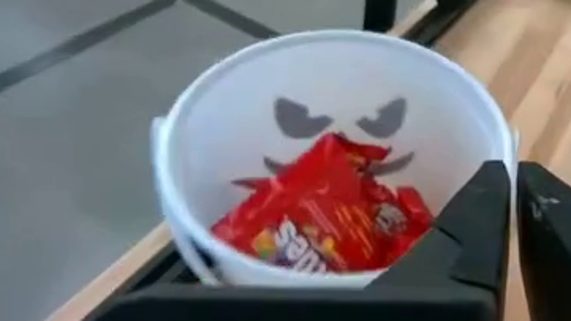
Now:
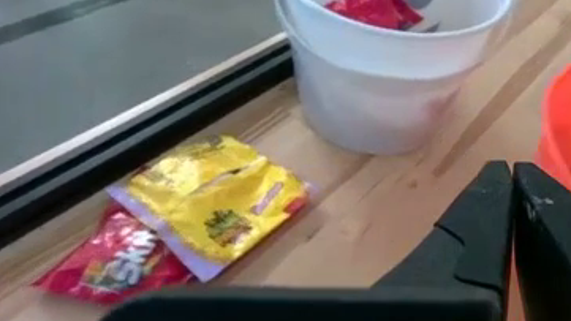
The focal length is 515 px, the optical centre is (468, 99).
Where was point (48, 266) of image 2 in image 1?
out of view
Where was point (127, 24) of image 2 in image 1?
[65, 89]
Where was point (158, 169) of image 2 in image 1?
out of view
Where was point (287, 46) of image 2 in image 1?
hidden
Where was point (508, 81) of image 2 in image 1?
hidden
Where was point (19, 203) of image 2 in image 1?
out of view
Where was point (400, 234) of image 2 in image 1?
out of view
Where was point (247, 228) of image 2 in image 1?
out of view
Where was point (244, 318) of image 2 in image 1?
on the gripper
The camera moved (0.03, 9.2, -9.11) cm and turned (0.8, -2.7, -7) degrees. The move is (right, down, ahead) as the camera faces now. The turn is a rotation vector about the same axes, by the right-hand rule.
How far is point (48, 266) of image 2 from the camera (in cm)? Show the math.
In image 1: out of view, so can't triangulate
Estimated depth: about 25.1 cm
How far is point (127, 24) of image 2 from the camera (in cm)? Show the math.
In image 1: (65, 89)
Lens distortion: too large to triangulate
Estimated depth: about 161.1 cm
